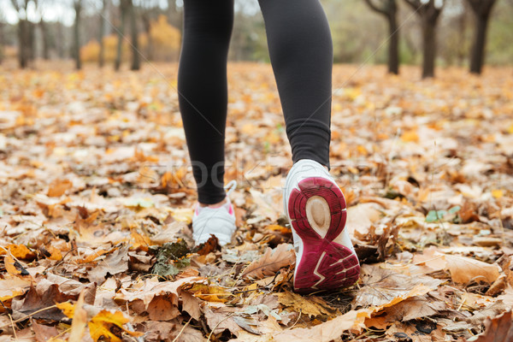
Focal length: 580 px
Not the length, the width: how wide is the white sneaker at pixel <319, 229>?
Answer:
78 mm
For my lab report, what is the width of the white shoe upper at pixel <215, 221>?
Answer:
96 mm
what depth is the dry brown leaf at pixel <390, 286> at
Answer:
960 mm
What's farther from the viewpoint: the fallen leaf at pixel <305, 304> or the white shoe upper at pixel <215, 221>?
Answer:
the white shoe upper
